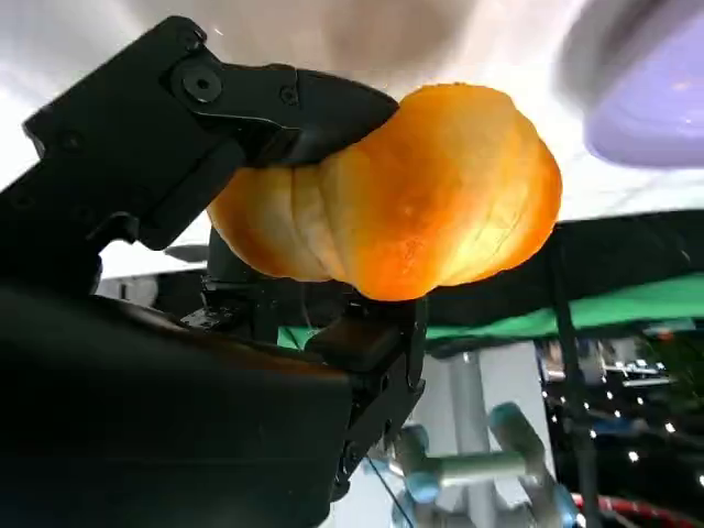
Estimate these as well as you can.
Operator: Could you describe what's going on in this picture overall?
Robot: A black gripper is holding a golden-brown, bread-like item above a shiny white surface, with part of a light purple object nearby. The view looks turned on its side, and beyond the surface there is a strip of green material, a grey and blue robot arm, and a dark area with small bright lights.
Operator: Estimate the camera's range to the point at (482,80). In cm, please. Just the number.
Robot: 18.9
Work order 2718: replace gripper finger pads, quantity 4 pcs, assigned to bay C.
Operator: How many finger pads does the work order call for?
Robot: 4 pcs
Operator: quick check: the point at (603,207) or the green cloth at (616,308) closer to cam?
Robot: point at (603,207)
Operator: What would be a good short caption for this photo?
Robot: Robot gripper holding a bread roll
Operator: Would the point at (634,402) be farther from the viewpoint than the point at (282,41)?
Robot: Yes
